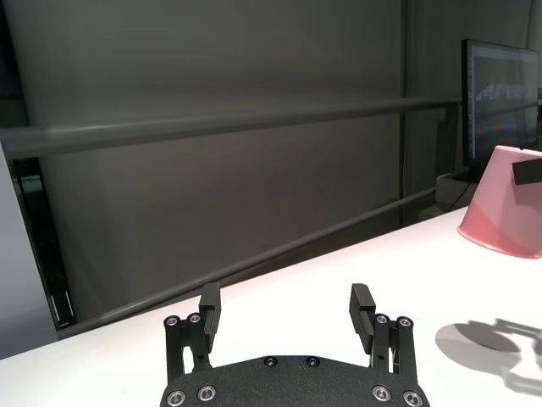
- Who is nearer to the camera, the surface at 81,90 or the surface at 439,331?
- the surface at 439,331
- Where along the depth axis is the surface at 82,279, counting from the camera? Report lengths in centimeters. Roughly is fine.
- 80cm
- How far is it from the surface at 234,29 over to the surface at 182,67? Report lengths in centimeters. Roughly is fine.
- 20cm
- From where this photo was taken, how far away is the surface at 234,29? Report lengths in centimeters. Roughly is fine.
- 92cm
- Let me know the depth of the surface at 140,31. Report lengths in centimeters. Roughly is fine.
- 78cm
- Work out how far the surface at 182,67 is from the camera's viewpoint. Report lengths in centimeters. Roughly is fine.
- 85cm
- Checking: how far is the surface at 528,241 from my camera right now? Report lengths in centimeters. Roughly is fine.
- 26cm
